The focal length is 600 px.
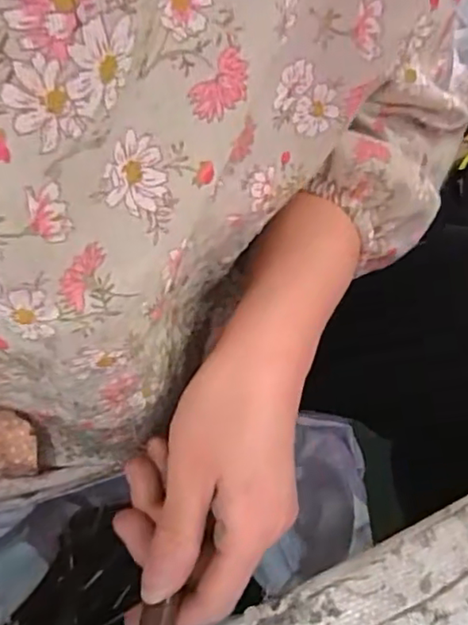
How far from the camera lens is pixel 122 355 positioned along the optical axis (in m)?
0.208

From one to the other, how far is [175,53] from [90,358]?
0.309 feet

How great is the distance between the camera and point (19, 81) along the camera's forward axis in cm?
13.3

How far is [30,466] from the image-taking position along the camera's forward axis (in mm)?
334

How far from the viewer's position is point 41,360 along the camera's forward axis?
0.198 m

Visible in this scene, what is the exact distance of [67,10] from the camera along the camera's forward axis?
5.05 inches

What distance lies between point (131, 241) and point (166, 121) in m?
0.035

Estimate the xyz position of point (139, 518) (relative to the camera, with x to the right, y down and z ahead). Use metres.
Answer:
(-0.040, 0.090, 0.257)

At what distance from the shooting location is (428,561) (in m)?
0.258

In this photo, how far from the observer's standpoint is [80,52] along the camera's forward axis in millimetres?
135

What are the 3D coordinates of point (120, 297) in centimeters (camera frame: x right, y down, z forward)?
(-3.4, -0.3, 19.1)

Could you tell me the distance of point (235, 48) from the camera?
0.581ft

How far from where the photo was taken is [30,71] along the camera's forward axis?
132 mm

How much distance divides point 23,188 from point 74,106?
2.2 centimetres

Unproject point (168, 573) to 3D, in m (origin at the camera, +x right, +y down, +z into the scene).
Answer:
(-0.024, 0.100, 0.225)

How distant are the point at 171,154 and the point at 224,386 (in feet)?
0.318
